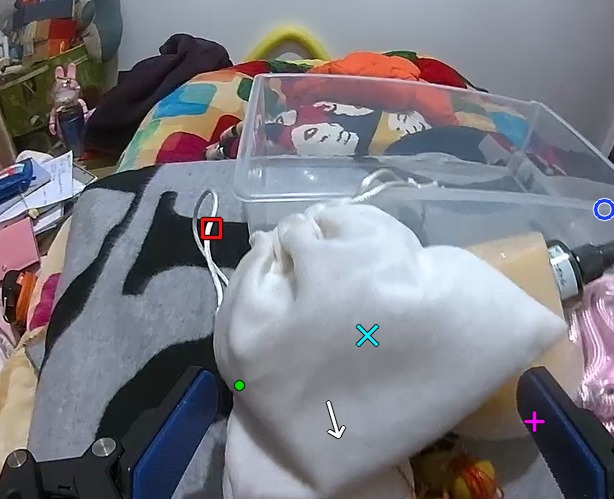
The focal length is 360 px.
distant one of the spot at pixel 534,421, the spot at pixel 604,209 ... the spot at pixel 604,209
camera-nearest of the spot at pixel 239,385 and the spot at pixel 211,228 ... the spot at pixel 239,385
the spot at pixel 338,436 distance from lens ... 8.5cm
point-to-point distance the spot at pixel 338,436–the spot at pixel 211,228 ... 17.3cm
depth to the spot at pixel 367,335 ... 8.6cm
